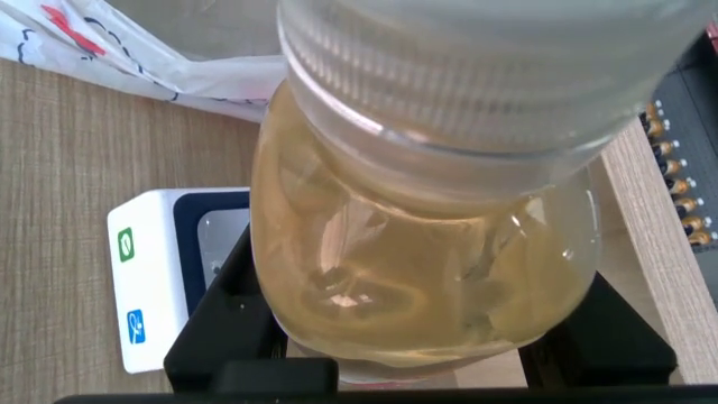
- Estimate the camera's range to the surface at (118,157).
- 23.7 cm
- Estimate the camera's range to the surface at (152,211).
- 19.3 cm
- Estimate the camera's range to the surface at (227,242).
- 21.2 cm
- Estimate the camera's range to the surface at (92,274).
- 20.7 cm
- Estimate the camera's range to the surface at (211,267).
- 20.1 cm
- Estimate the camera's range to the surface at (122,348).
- 20.1 cm
